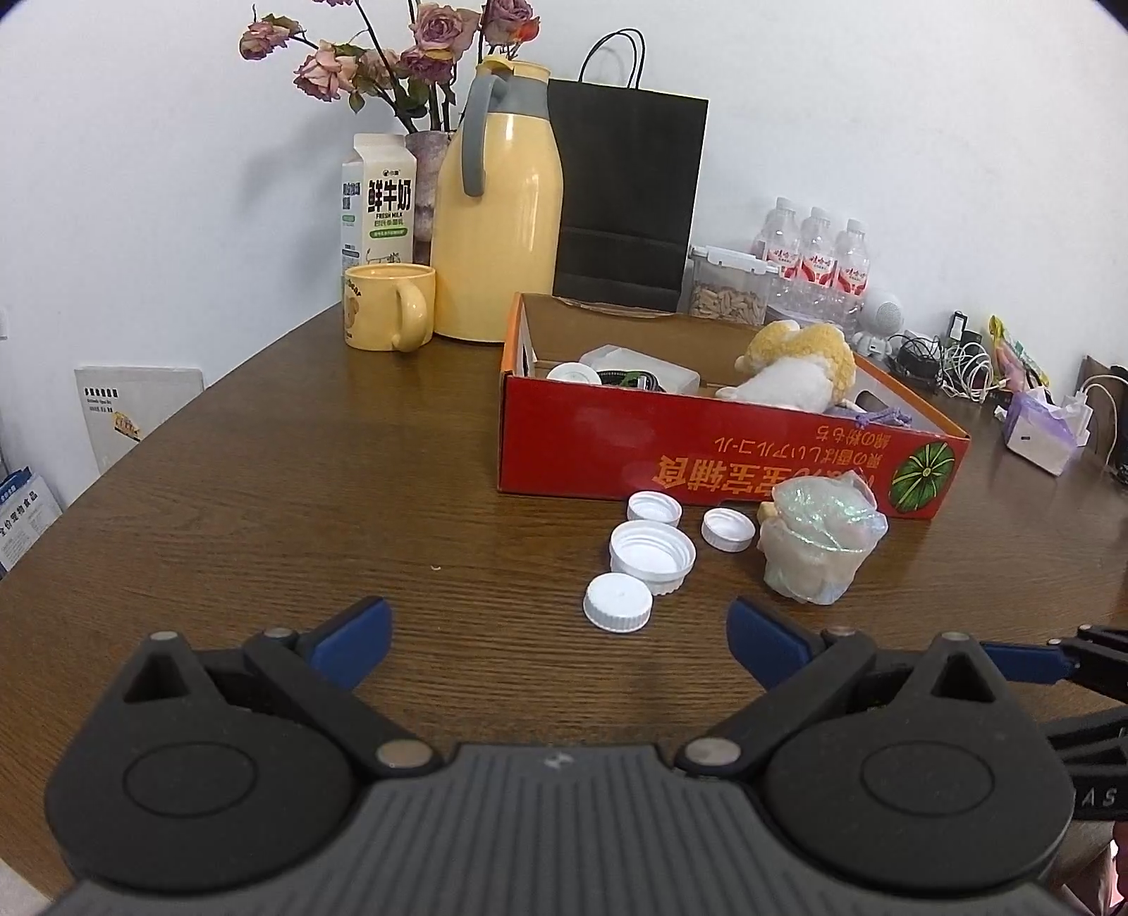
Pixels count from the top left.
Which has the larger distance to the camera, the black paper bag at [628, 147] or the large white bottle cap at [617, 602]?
That's the black paper bag.

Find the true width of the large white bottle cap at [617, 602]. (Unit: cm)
2.9 cm

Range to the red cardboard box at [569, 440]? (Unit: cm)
The camera is 28.1 cm from the red cardboard box at [569, 440].

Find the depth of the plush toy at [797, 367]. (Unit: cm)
Approximately 33.4 cm.

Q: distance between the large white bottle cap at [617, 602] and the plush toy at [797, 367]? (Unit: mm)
Estimated: 221 mm.

